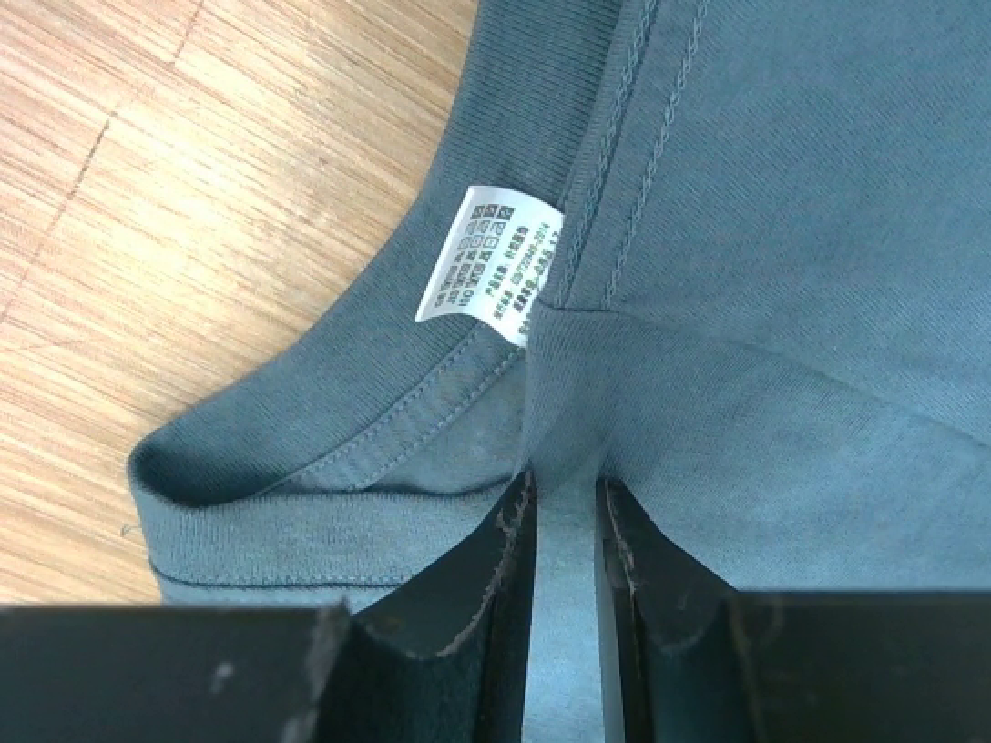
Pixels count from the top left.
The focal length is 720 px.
**Question:** How far the fingers are from the white care label in m? Just the number.
**Answer:** 0.052

